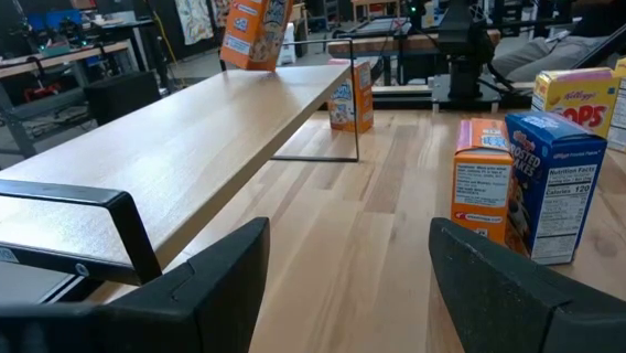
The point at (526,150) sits 11.5 in from the camera.
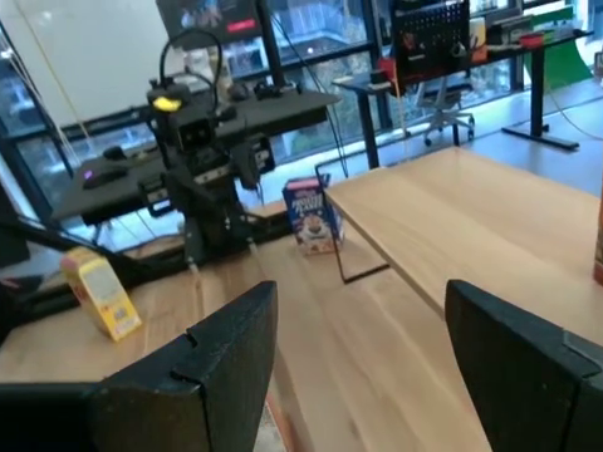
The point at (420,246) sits 13.9 in from the camera.
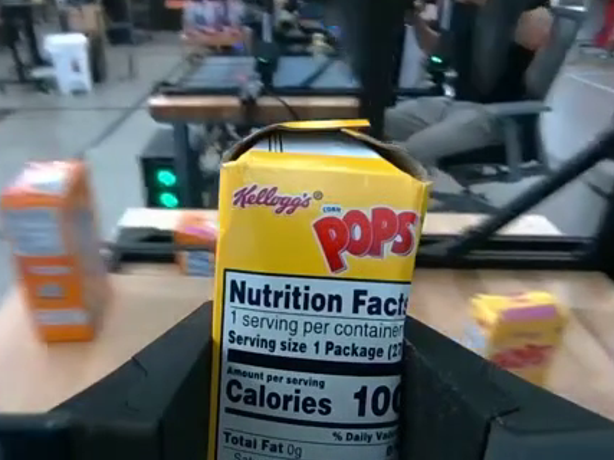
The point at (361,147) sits 3.5 in from the camera.
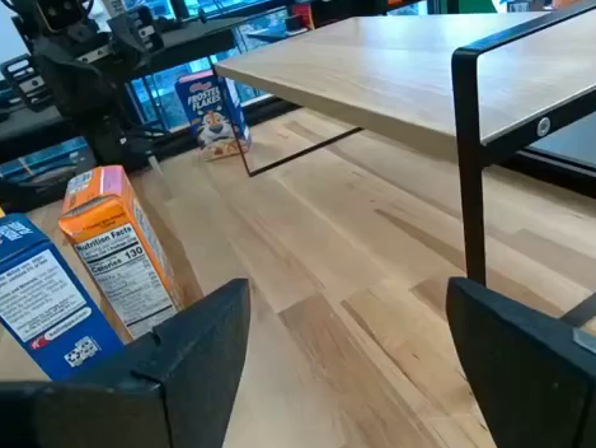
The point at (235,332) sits 3.6 in from the camera.
